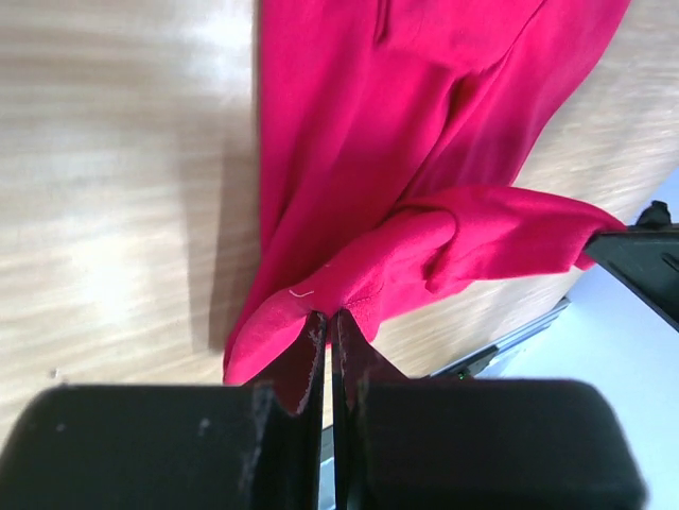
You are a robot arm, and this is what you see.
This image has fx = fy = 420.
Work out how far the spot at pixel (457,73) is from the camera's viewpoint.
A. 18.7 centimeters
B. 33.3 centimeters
A.
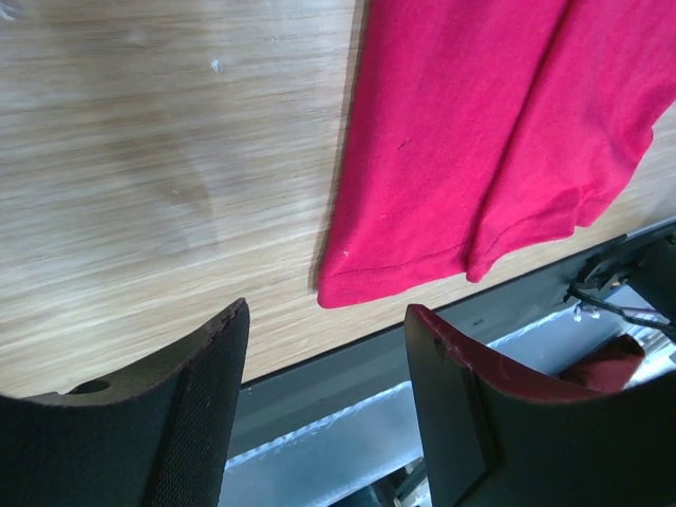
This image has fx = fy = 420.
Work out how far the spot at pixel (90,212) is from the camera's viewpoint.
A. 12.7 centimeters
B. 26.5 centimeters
A.
